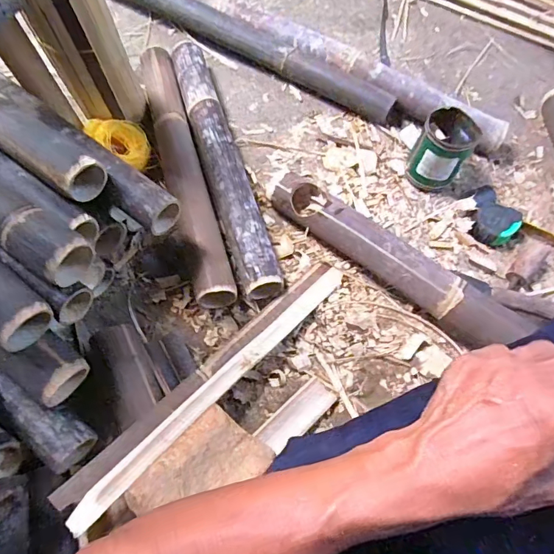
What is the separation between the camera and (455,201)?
0.867 m

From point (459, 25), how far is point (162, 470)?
3.808ft

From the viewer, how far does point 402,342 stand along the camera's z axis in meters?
0.750

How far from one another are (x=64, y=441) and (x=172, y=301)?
283mm

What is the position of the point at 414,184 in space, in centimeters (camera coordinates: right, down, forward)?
(26.8, -18.0, 88.5)

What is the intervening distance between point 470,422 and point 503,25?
1148mm

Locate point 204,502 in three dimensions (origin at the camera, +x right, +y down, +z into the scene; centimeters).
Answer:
(-4.8, 14.9, 29.2)

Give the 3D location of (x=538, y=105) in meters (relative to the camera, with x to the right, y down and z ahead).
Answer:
(0.555, -0.365, 0.970)

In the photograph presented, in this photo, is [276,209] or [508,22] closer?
[276,209]

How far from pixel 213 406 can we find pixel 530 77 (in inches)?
39.13

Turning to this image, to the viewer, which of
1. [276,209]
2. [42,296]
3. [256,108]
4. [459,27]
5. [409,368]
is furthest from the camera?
[459,27]

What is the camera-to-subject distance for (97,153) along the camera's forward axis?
2.077ft

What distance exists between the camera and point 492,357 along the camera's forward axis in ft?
0.954

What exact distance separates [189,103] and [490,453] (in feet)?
2.676

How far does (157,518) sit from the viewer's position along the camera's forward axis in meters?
0.289

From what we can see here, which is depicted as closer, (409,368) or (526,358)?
(526,358)

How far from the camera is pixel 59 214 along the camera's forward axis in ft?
1.903

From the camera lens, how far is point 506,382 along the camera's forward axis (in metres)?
0.267

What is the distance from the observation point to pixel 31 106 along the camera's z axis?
66.1cm

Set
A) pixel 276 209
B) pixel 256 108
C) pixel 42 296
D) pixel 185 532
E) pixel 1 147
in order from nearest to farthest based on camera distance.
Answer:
pixel 185 532, pixel 42 296, pixel 1 147, pixel 276 209, pixel 256 108

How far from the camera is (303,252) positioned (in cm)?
79.1

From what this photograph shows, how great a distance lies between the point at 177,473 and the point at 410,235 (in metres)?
0.576
